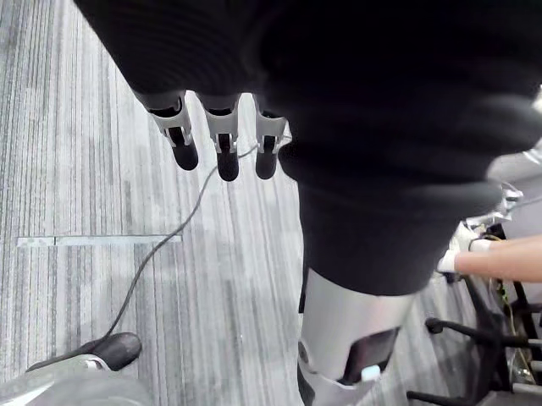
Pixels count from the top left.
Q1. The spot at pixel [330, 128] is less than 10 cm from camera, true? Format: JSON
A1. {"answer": true}

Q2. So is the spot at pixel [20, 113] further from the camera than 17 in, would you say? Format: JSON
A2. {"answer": true}

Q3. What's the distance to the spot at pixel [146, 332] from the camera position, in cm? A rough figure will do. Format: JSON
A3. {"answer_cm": 57}

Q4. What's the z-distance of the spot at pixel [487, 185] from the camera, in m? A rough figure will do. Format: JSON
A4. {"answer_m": 0.08}

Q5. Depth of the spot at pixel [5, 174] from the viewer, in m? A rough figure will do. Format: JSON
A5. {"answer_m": 0.51}

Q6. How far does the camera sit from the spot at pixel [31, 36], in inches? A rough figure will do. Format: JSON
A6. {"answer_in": 24}

